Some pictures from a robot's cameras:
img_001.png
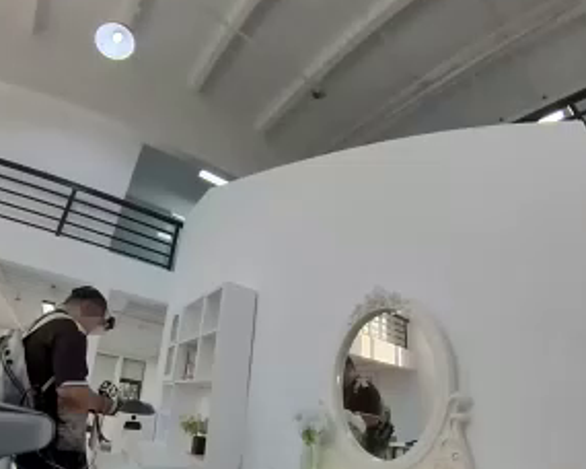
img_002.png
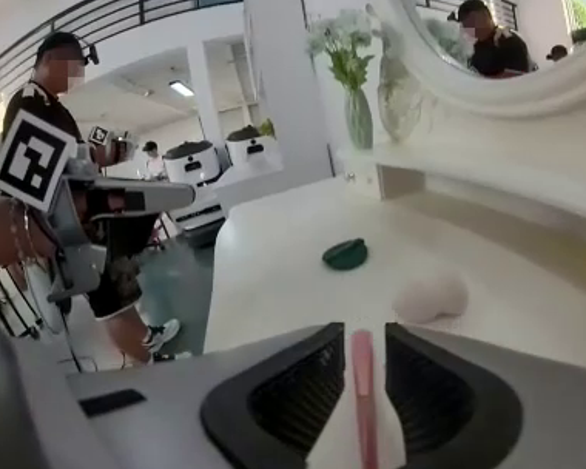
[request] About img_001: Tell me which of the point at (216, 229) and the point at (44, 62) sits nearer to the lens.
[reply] the point at (216, 229)
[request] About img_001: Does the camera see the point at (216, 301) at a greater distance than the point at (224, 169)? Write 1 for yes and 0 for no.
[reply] 0
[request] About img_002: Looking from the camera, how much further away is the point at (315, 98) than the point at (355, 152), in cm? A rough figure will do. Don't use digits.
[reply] fifty-seven centimetres
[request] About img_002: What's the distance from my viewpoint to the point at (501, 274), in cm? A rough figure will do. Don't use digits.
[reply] sixteen centimetres
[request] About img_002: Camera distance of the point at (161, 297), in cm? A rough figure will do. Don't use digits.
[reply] one hundred ninety-six centimetres
